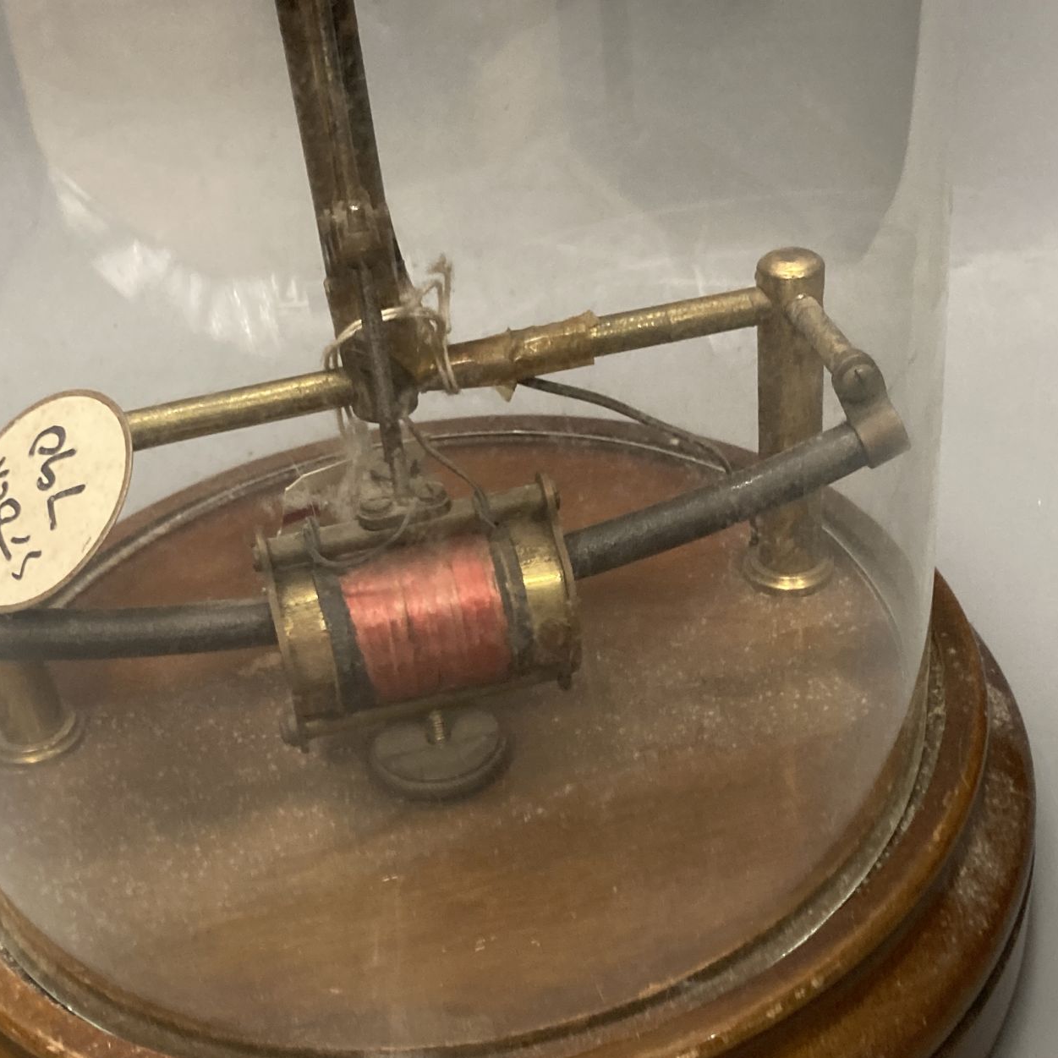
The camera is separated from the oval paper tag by three hundred ninety-eight millimetres.
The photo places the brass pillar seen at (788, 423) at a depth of four hundred sixty-nine millimetres.
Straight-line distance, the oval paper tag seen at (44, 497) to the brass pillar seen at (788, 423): one hundred forty-one millimetres.
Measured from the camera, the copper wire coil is four hundred five millimetres away.
